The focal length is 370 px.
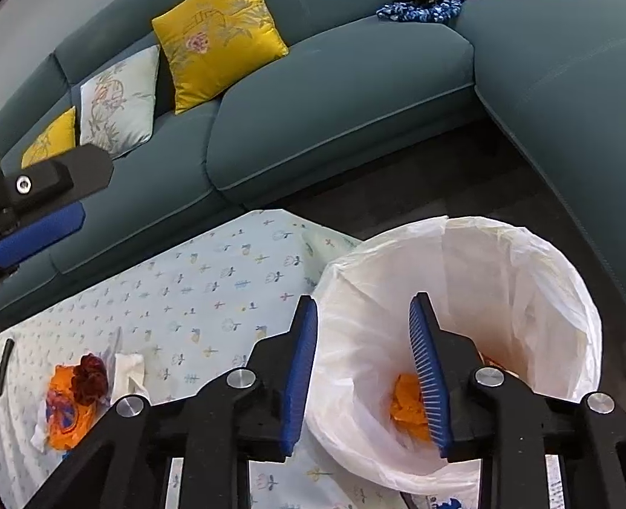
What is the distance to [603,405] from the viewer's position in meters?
0.058

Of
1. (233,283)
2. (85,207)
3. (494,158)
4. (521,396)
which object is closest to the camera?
(521,396)

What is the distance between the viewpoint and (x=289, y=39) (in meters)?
1.084

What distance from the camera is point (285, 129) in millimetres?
819

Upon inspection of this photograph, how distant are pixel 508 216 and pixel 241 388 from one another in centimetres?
92.9

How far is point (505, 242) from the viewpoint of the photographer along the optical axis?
312mm

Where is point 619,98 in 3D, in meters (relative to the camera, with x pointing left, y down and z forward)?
(-0.452, -0.223, 0.383)

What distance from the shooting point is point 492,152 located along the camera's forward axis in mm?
985

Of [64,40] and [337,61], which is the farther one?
[64,40]

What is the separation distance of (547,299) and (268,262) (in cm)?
31.6

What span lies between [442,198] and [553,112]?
0.514 m

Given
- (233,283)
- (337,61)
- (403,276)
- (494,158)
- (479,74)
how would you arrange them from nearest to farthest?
(403,276) → (233,283) → (479,74) → (337,61) → (494,158)

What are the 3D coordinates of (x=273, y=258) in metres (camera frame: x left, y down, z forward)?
(0.049, 0.005, 0.462)

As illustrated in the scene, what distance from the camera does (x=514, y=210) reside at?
849 mm

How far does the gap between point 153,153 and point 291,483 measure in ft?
3.212

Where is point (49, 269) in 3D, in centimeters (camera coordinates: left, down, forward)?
(92.8, 7.9, 107.7)

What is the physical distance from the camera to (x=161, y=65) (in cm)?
114.8

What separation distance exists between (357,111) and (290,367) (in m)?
0.778

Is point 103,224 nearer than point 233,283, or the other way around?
point 233,283

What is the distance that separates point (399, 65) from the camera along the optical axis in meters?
0.751

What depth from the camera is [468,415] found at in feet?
0.230

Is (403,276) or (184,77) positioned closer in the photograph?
(403,276)

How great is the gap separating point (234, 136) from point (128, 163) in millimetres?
424
